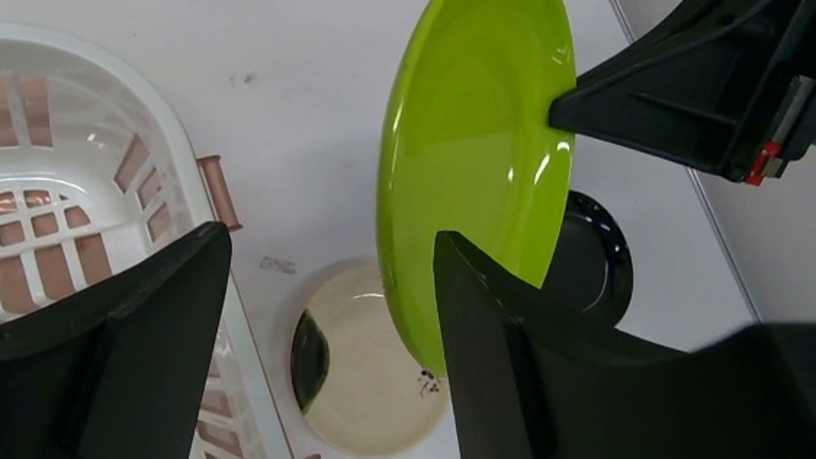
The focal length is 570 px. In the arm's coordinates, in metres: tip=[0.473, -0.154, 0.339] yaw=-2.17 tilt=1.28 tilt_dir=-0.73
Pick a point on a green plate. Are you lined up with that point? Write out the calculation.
Green plate: pixel (475, 164)
Where the gripper would land if lowered vertically: (170, 335)
Error right in the image ≈ 0.079 m
Error up in the image ≈ 0.048 m
Image right, in the arm's axes = (cos(yaw), sin(yaw)) = (cos(-2.17), sin(-2.17)) = (-0.564, -0.826)
Image up, in the arm's axes = (-sin(yaw), cos(yaw)) = (0.826, -0.564)
Move = error right * image right + error up * image up = 0.079 * (-0.564, -0.826) + 0.048 * (0.826, -0.564) = (-0.005, -0.092) m
Target = tip + move = (0.473, -0.154) + (-0.005, -0.092) = (0.468, -0.246) m
Distance to move = sqrt((-0.005)^2 + (-0.092)^2) = 0.092 m
Lined up (within 0.02 m)? 0.092 >= 0.02, so no
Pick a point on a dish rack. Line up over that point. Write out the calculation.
Dish rack: pixel (42, 172)
Where the gripper would land if lowered vertically: (170, 335)
Error right in the image ≈ -0.106 m
Error up in the image ≈ 0.107 m
Image right, in the arm's axes = (cos(yaw), sin(yaw)) = (cos(-2.17), sin(-2.17)) = (-0.564, -0.826)
Image up, in the arm's axes = (-sin(yaw), cos(yaw)) = (0.826, -0.564)
Move = error right * image right + error up * image up = -0.106 * (-0.564, -0.826) + 0.107 * (0.826, -0.564) = (0.148, 0.027) m
Target = tip + move = (0.473, -0.154) + (0.148, 0.027) = (0.621, -0.127) m
Distance to move = sqrt(0.148^2 + 0.027^2) = 0.150 m
Lined up before moving (within 0.02 m)? 0.150 >= 0.02, so no
